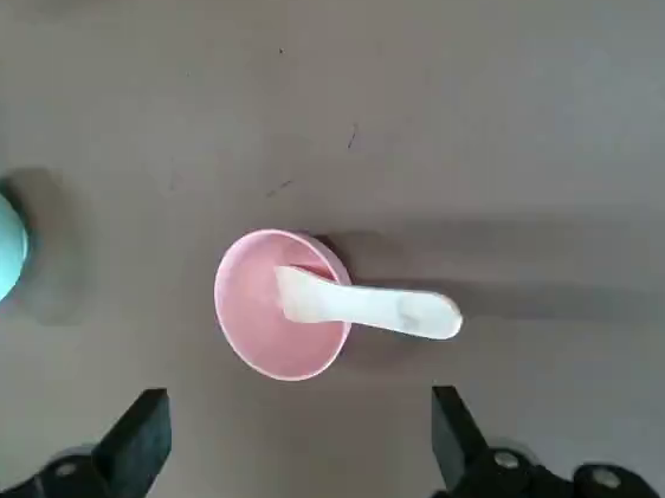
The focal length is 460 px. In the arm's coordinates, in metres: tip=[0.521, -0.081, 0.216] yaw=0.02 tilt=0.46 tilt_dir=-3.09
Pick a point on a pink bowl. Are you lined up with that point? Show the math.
Pink bowl: pixel (284, 349)
Going straight down, the gripper lands at: (408, 301)
Error right in the image ~ -0.123 m
Error up in the image ~ -0.072 m
Image right, in the arm's axes = (cos(yaw), sin(yaw)) = (cos(0.02), sin(0.02)) = (1.000, 0.020)
Image up, in the arm's axes = (-sin(yaw), cos(yaw)) = (-0.020, 1.000)
Move = error right * image right + error up * image up = -0.123 * (1.000, 0.020) + (-0.072) * (-0.020, 1.000) = (-0.122, -0.074) m
New position = tip + move = (0.521, -0.081) + (-0.122, -0.074) = (0.399, -0.155) m
Length of the move = sqrt((-0.122)**2 + (-0.074)**2) = 0.143 m
Lined up (within 0.02 m)? 0.143 >= 0.02, so no
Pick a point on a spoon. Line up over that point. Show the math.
Spoon: pixel (312, 298)
Going straight down, the gripper lands at: (408, 301)
Error right in the image ~ -0.093 m
Error up in the image ~ -0.023 m
Image right, in the arm's axes = (cos(yaw), sin(yaw)) = (cos(0.02), sin(0.02)) = (1.000, 0.020)
Image up, in the arm's axes = (-sin(yaw), cos(yaw)) = (-0.020, 1.000)
Move = error right * image right + error up * image up = -0.093 * (1.000, 0.020) + (-0.023) * (-0.020, 1.000) = (-0.093, -0.025) m
New position = tip + move = (0.521, -0.081) + (-0.093, -0.025) = (0.428, -0.106) m
Length of the move = sqrt((-0.093)**2 + (-0.025)**2) = 0.096 m
Lined up before the move (within 0.02 m)? 0.096 >= 0.02, so no
